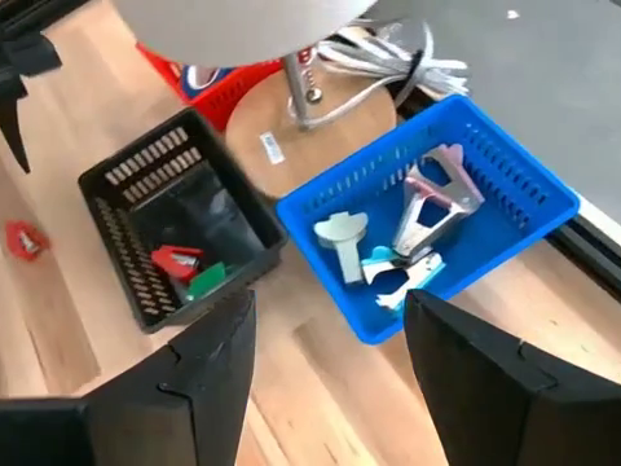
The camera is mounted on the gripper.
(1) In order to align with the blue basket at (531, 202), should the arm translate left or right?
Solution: Right for the blue basket at (531, 202).
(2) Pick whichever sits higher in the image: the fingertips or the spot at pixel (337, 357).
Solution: The fingertips are higher in the image.
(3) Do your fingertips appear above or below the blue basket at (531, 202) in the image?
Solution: The fingertips appear below the blue basket at (531, 202) in the image.
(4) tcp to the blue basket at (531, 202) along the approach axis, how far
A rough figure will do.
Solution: Estimated 7 inches.
